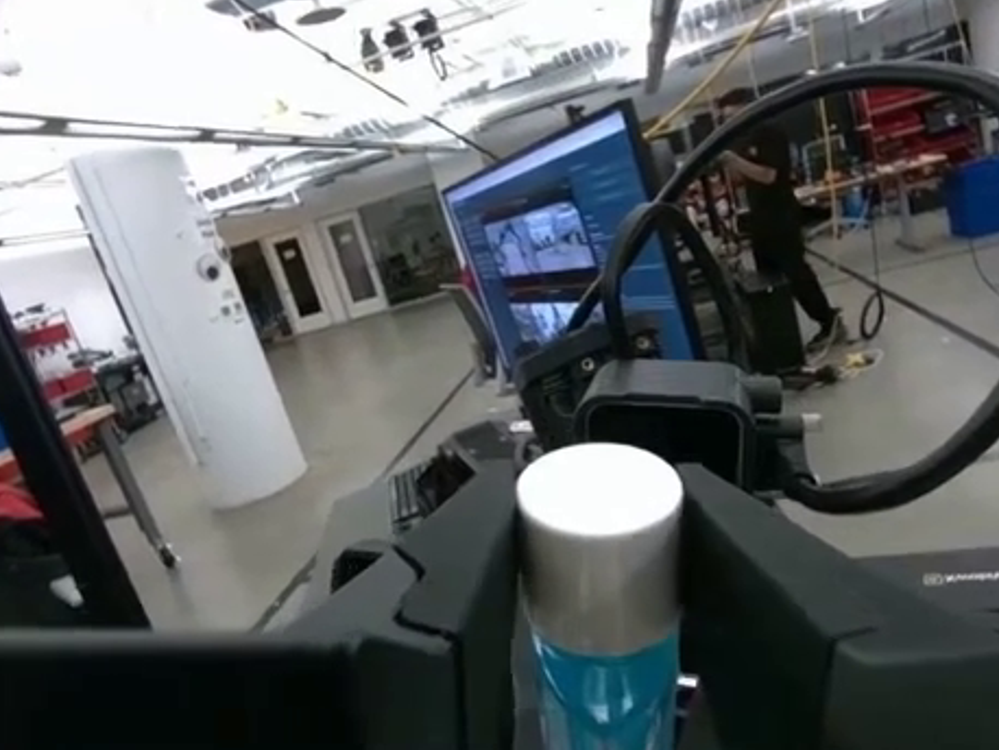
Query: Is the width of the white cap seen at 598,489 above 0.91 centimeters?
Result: Yes
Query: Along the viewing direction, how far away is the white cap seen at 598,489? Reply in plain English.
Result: I'd say 9.5 centimeters.
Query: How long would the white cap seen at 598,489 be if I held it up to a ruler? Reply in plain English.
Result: Roughly 2.8 centimeters at its longest.
